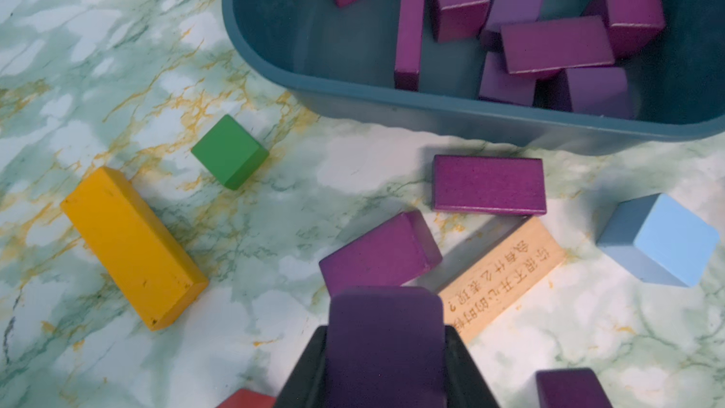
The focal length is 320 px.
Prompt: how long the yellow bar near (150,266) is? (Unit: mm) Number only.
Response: 92

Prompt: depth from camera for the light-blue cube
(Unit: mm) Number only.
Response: 150

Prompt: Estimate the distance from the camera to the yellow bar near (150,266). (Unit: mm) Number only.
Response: 171

